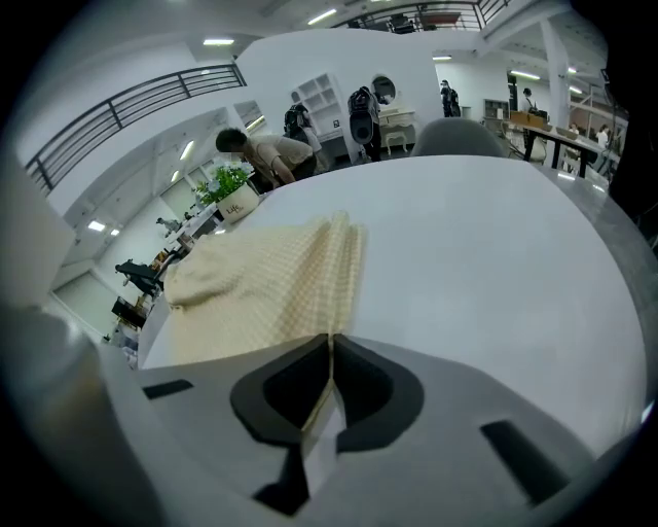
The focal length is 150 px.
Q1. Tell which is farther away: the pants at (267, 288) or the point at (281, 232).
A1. Between the pants at (267, 288) and the point at (281, 232), the more distant from the lens is the point at (281, 232).

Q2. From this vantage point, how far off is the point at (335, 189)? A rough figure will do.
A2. The point at (335, 189) appears at a camera distance of 327 mm.

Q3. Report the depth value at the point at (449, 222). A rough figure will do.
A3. From the lens, the point at (449, 222) is about 156 mm away.

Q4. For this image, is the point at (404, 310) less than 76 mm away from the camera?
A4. no

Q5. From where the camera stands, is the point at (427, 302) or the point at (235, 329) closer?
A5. Of the two, the point at (427, 302) and the point at (235, 329), the one nearest the camera is the point at (427, 302).

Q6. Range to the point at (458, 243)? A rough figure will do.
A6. The camera sees the point at (458, 243) at a depth of 134 mm.

